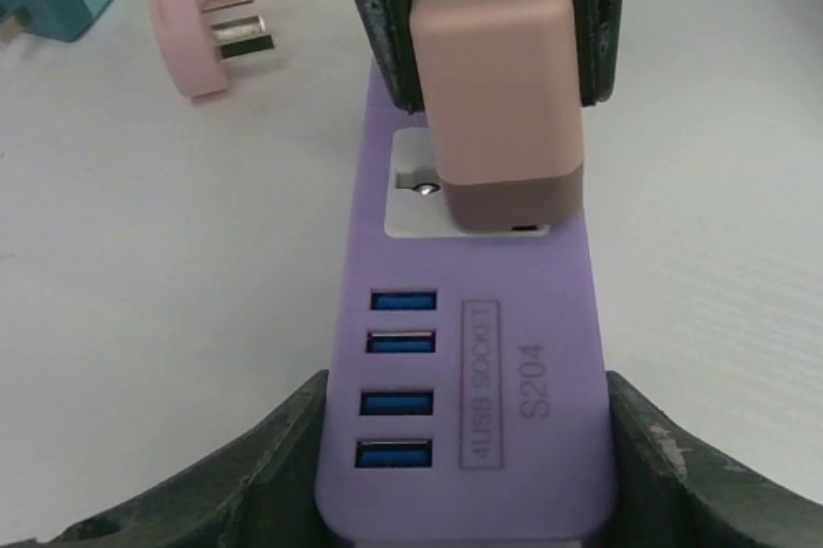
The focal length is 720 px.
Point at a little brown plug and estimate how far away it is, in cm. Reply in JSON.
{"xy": [497, 63], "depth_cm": 11.1}
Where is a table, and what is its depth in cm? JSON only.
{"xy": [17, 229], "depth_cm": 23.5}
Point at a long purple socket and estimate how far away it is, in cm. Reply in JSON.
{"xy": [486, 471], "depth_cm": 11.3}
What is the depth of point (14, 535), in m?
0.187
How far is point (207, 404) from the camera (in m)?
0.201
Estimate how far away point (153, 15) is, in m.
0.231
